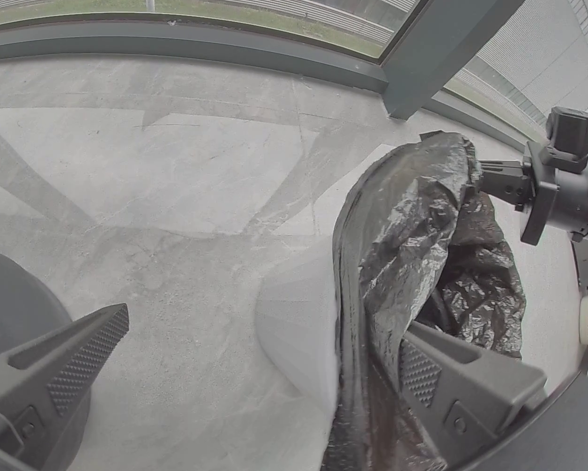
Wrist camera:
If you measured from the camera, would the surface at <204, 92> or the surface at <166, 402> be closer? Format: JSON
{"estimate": "surface at <166, 402>"}

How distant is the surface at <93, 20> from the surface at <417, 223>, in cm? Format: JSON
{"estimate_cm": 66.6}

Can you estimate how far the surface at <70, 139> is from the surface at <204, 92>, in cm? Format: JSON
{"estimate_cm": 26.2}

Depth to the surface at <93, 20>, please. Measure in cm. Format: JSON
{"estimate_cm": 26.9}

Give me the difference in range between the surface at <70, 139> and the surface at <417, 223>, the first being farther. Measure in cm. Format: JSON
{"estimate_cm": 16.9}

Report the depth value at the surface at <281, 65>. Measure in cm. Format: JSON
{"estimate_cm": 46.0}

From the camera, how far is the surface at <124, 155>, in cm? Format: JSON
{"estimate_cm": 30.7}

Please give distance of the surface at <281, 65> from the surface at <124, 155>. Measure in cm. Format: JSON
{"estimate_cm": 38.7}

